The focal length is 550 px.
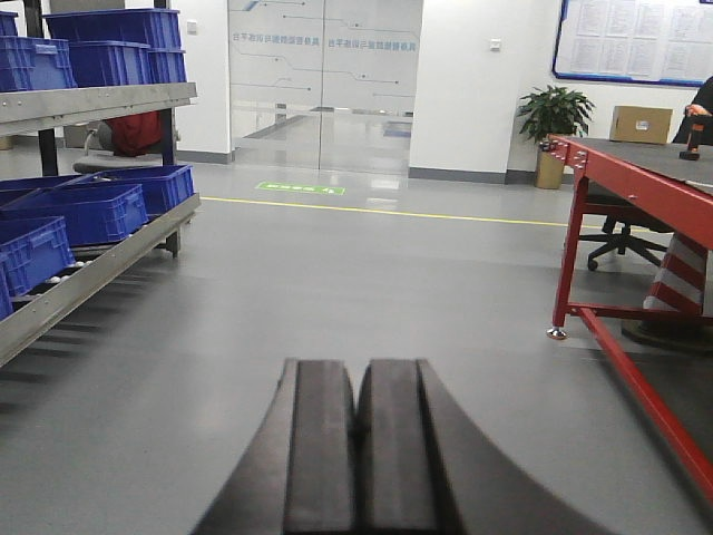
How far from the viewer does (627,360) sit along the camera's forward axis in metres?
1.770

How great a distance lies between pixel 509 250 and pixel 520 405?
1632mm

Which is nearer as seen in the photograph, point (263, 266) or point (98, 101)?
point (98, 101)

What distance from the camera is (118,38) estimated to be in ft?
7.396

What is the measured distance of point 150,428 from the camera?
1599mm

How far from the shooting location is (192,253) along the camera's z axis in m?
3.002

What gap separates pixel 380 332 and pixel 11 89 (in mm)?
1483

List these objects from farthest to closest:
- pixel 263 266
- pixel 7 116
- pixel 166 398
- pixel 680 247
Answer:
pixel 263 266 → pixel 680 247 → pixel 166 398 → pixel 7 116

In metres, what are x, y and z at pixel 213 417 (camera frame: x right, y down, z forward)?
(-0.438, 0.509, 1.663)

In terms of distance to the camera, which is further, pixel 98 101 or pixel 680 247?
pixel 680 247

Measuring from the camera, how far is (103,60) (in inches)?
72.91

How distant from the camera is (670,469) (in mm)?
1525

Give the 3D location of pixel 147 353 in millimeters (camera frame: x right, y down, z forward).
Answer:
(-763, 378, 1992)

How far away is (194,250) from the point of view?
3.061 meters

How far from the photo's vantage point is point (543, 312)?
247.5cm

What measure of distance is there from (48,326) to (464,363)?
136.7 centimetres

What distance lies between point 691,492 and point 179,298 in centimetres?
199.7

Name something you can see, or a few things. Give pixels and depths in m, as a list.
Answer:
- tan cardboard box [640, 122]: 2.366 m
- red desk [602, 165]: 1.889 m
